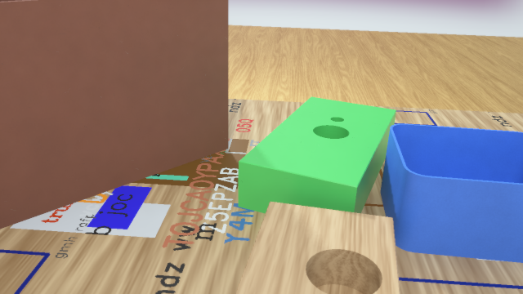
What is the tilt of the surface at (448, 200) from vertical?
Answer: 0 deg
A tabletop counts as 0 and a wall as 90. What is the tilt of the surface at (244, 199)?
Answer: 90 deg
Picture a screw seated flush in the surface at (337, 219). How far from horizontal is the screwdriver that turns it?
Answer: 90 deg
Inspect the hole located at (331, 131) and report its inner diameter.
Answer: 2.6 centimeters
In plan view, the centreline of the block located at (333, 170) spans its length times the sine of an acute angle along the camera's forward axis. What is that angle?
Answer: 67 deg
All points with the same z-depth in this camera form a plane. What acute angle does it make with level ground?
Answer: 66 deg
